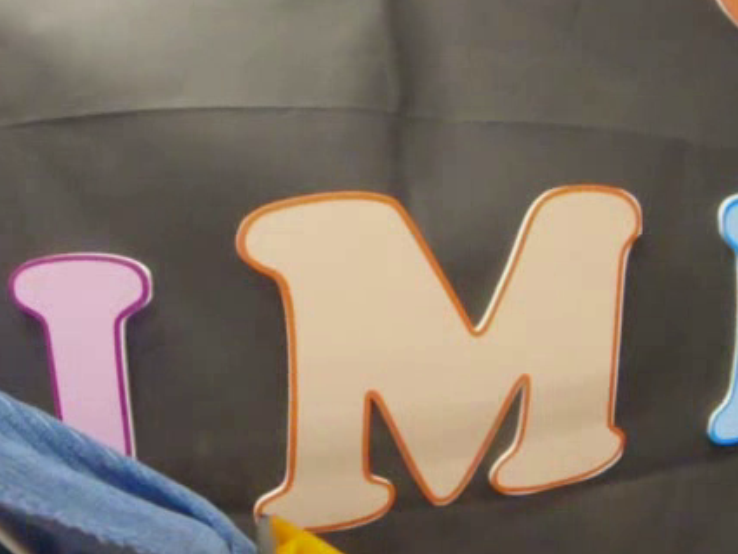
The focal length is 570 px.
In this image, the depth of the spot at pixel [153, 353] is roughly 0.388 meters.
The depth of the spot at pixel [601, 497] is 0.466 meters.
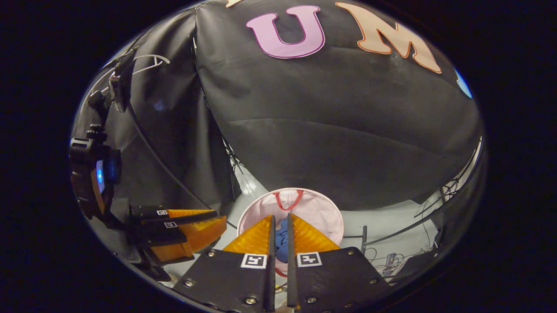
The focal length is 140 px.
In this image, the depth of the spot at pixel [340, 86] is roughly 0.351 meters.
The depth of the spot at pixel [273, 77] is 0.415 meters.
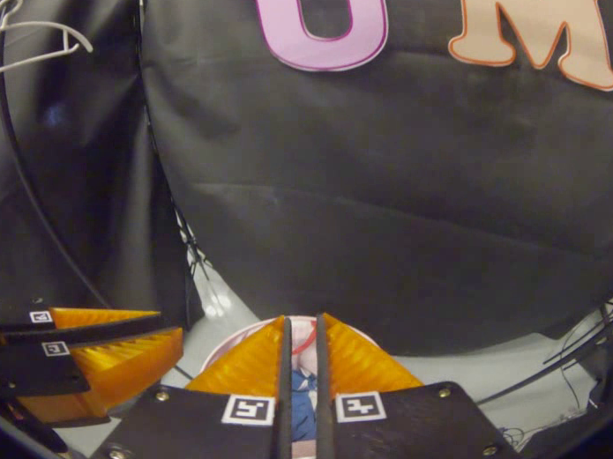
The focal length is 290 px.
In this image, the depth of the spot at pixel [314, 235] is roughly 0.650 meters.
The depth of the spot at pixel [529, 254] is 0.471 meters.
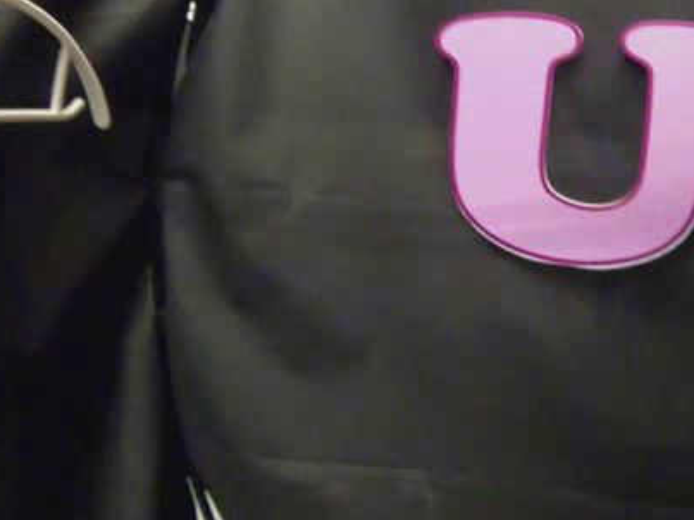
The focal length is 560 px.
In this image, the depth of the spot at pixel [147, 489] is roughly 0.610 meters.
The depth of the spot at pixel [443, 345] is 0.558 meters.
